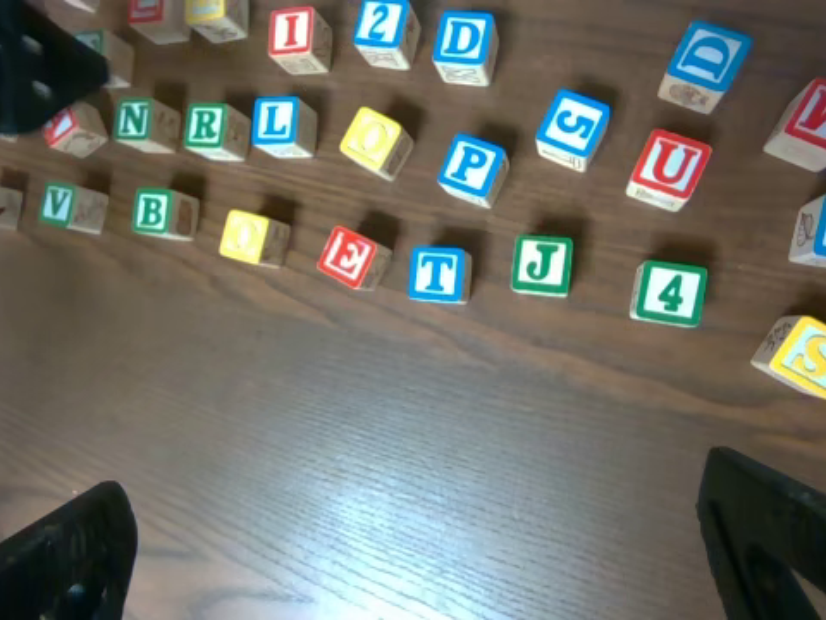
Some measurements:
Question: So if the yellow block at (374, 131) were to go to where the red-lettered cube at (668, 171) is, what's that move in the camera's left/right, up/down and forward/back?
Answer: 15.1 centimetres to the right / 3.4 centimetres down / 4.7 centimetres back

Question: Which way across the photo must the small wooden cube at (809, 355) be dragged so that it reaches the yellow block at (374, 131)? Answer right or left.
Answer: Left

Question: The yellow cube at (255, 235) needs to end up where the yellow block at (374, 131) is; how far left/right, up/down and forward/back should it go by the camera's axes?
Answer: 7.5 centimetres to the right / 5.8 centimetres up / 2.1 centimetres back

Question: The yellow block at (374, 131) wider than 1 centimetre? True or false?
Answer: True

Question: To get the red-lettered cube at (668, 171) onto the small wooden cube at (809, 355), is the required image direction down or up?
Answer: Down

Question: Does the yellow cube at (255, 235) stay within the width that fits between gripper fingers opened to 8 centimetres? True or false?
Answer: True

